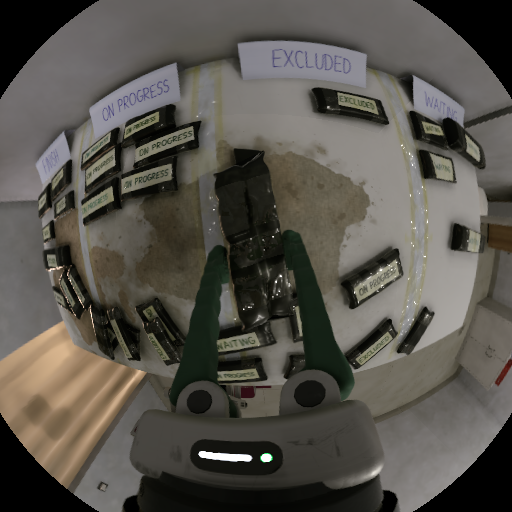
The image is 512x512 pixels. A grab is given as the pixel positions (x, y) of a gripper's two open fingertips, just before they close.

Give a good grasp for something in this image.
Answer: [[344, 87], [357, 129]]

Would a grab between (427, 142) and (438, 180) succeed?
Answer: No

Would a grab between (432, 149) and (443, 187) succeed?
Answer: Yes

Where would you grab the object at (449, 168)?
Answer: [[433, 149], [440, 186]]

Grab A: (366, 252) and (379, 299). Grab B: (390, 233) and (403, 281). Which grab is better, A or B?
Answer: A

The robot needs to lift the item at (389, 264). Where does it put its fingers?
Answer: [[367, 258], [378, 295]]

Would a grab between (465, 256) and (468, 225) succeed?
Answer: Yes

